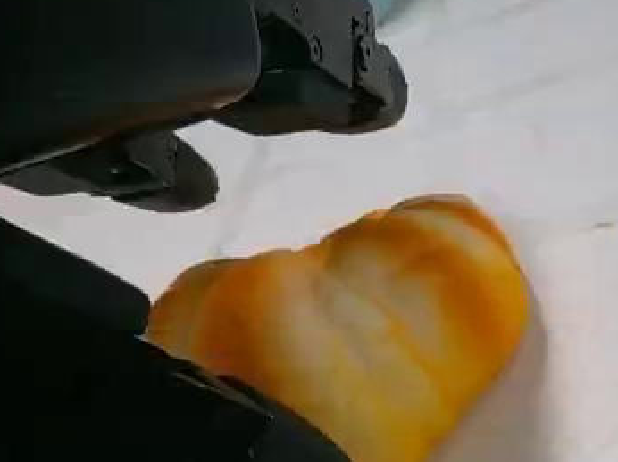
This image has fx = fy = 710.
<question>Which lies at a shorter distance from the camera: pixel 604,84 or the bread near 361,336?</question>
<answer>the bread near 361,336</answer>
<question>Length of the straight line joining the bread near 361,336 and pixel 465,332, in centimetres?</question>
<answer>roughly 2.4 centimetres</answer>
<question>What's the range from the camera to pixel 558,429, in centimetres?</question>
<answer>roughly 15.0 centimetres</answer>
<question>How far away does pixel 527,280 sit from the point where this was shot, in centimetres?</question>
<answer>roughly 19.3 centimetres</answer>
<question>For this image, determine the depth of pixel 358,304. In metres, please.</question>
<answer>roughly 0.141 metres</answer>
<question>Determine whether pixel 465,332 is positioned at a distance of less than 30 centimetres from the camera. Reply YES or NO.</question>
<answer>YES</answer>
